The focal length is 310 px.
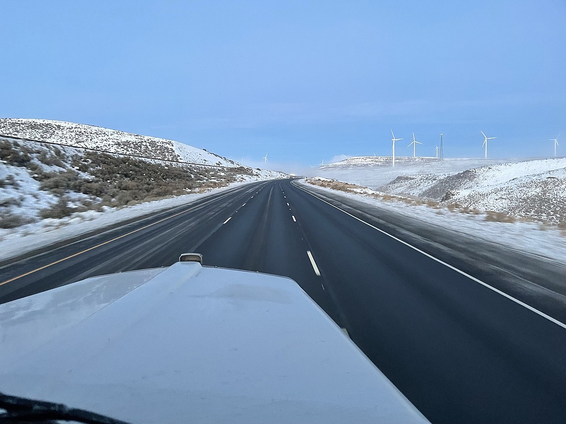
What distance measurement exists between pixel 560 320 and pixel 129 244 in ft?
34.3

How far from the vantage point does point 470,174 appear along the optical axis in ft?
149

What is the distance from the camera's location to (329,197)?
103ft

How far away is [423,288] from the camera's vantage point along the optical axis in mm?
5863

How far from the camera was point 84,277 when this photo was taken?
258 inches

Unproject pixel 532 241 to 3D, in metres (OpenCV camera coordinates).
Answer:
(8.26, 0.98, 10.38)

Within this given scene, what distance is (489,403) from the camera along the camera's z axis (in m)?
2.78

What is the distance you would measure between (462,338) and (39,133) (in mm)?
101083

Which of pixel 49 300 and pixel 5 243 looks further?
pixel 5 243

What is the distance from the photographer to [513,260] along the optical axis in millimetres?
8031

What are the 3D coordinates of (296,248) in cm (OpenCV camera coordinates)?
(41, 107, 923)

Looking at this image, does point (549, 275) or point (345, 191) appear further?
point (345, 191)

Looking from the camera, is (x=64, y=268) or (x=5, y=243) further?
(x=5, y=243)

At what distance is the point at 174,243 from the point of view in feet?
32.9

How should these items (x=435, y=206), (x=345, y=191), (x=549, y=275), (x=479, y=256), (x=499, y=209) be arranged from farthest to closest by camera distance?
(x=345, y=191), (x=499, y=209), (x=435, y=206), (x=479, y=256), (x=549, y=275)

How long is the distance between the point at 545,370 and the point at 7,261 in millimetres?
11200

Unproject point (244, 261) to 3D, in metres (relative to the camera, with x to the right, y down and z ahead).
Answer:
(-0.95, 1.22, 7.67)

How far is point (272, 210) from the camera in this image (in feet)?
63.9

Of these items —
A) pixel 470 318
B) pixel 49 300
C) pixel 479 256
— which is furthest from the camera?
pixel 479 256

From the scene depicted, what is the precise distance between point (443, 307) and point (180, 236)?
8.83 m

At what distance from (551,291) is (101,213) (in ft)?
65.4

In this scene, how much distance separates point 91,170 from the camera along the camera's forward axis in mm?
30594

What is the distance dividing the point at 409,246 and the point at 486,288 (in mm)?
3715
